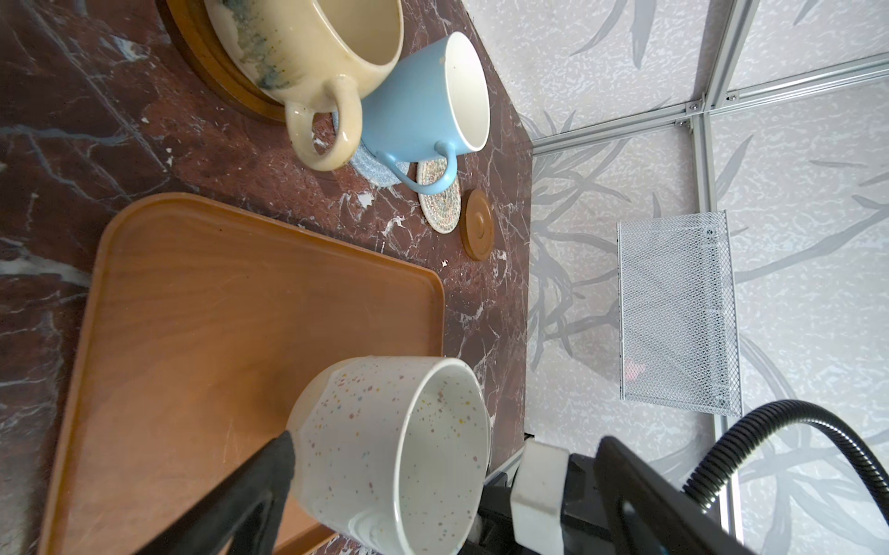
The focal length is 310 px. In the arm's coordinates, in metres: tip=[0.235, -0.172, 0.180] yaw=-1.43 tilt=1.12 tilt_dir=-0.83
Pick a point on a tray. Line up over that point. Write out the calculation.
Tray: at (233, 301)
Where the gripper would land: (186, 384)
Offset right in the picture: about 0.022 m
Offset up in the picture: about 0.044 m
Picture right, in the arm's axes = (cos(yaw), sin(yaw)) = (cos(-1.43), sin(-1.43)) = (0.140, -0.990)
Picture up, in the arm's axes = (-sin(yaw), cos(yaw)) = (0.990, 0.140)
Move = offset right * picture right + offset up * picture up = 0.022 * (0.140, -0.990) + 0.044 * (0.990, 0.140) = (0.047, -0.016) m
New position = tip + move = (0.235, -0.172) + (0.047, -0.016) = (0.282, -0.188) m
Distance to move = sqrt(0.047^2 + (-0.016)^2) = 0.050 m
Lined up before the move (within 0.02 m)? 0.050 >= 0.02, so no
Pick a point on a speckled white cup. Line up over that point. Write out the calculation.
Speckled white cup: at (387, 424)
Where the gripper would land: (186, 384)
Offset right in the picture: about 0.029 m
Offset up in the picture: about -0.008 m
Picture right, in the arm's axes = (cos(yaw), sin(yaw)) = (cos(-1.43), sin(-1.43)) = (0.140, -0.990)
Picture up, in the arm's axes = (-sin(yaw), cos(yaw)) = (0.990, 0.140)
Move = offset right * picture right + offset up * picture up = 0.029 * (0.140, -0.990) + (-0.008) * (0.990, 0.140) = (-0.004, -0.030) m
New position = tip + move = (0.235, -0.172) + (-0.004, -0.030) = (0.231, -0.202) m
Distance to move = sqrt((-0.004)^2 + (-0.030)^2) = 0.030 m
Lined up before the move (within 0.02 m)? 0.030 >= 0.02, so no
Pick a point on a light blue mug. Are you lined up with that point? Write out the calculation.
Light blue mug: at (427, 110)
Where the gripper would land: (186, 384)
Offset right in the picture: about 0.109 m
Offset up in the picture: about 0.179 m
Picture right, in the arm's axes = (cos(yaw), sin(yaw)) = (cos(-1.43), sin(-1.43)) = (0.140, -0.990)
Picture up, in the arm's axes = (-sin(yaw), cos(yaw)) = (0.990, 0.140)
Move = offset right * picture right + offset up * picture up = 0.109 * (0.140, -0.990) + 0.179 * (0.990, 0.140) = (0.192, -0.083) m
New position = tip + move = (0.235, -0.172) + (0.192, -0.083) = (0.427, -0.255) m
Distance to move = sqrt(0.192^2 + (-0.083)^2) = 0.209 m
Lined up (within 0.02 m)? 0.209 >= 0.02, so no
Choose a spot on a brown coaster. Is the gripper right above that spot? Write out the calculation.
Brown coaster: at (477, 220)
Where the gripper would land: (186, 384)
Offset right in the picture: about 0.379 m
Offset up in the picture: about 0.164 m
Picture right, in the arm's axes = (cos(yaw), sin(yaw)) = (cos(-1.43), sin(-1.43)) = (0.140, -0.990)
Picture up, in the arm's axes = (-sin(yaw), cos(yaw)) = (0.990, 0.140)
Move = offset right * picture right + offset up * picture up = 0.379 * (0.140, -0.990) + 0.164 * (0.990, 0.140) = (0.215, -0.352) m
New position = tip + move = (0.235, -0.172) + (0.215, -0.352) = (0.450, -0.524) m
Distance to move = sqrt(0.215^2 + (-0.352)^2) = 0.412 m
Lined up (within 0.02 m)? 0.412 >= 0.02, so no
